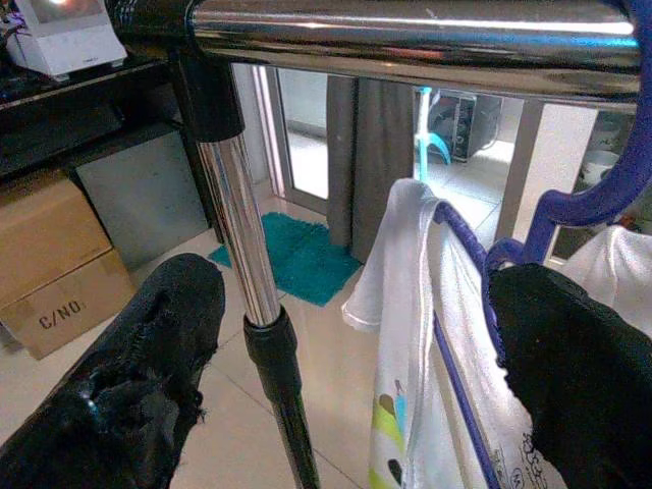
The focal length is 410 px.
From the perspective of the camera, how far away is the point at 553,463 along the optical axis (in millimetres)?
77

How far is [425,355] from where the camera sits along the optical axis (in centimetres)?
29.0

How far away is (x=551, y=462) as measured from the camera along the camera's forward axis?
7.8 cm

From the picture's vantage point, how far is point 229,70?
177 mm

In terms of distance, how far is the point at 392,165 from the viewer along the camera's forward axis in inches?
42.84

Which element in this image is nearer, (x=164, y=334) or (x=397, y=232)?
(x=164, y=334)

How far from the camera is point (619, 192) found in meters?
0.101

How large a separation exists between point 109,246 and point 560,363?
4.453 ft

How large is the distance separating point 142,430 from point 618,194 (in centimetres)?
11.7

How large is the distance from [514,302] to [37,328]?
55.40 inches

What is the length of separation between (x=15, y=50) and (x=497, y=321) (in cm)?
137.9

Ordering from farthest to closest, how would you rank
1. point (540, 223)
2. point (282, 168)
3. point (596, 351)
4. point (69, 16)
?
point (282, 168) → point (69, 16) → point (540, 223) → point (596, 351)

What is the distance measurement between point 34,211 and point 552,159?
47.58 inches

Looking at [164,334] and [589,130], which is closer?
[164,334]

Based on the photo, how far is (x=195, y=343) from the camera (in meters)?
0.081

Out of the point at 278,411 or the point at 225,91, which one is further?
the point at 278,411

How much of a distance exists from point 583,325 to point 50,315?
1.411m

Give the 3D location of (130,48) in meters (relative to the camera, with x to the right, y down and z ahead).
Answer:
(-0.087, -0.084, 0.179)

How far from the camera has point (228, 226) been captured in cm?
21.8

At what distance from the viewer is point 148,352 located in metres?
0.068

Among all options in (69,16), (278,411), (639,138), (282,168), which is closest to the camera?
(639,138)

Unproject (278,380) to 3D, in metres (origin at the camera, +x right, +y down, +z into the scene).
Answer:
(-0.034, 0.099, 0.284)

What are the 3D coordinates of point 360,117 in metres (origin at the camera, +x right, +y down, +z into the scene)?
(0.087, -0.316, 1.070)
